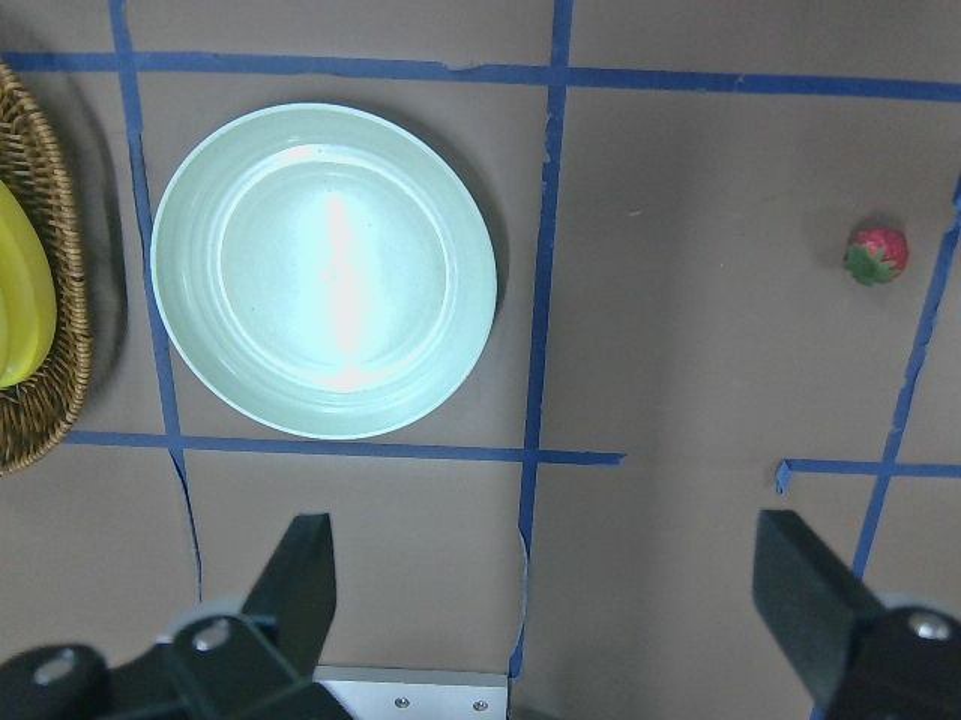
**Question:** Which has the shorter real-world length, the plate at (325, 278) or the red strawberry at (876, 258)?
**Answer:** red strawberry

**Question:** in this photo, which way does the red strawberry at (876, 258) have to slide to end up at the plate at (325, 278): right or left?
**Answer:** left

